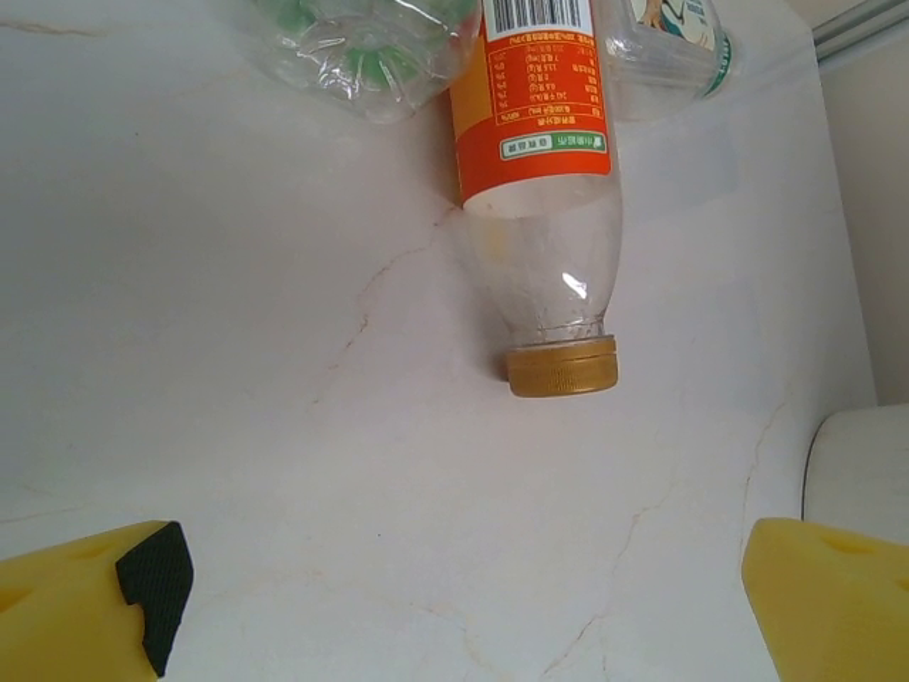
To center the bottle @ (537, 169) on the gripper's axis, what sideways and vertical motion is required? In mm, please. 24 to the right / 44 up
What distance along the pointing axis separates the jaws from the bottle @ (537, 169)? In mm, please. 117
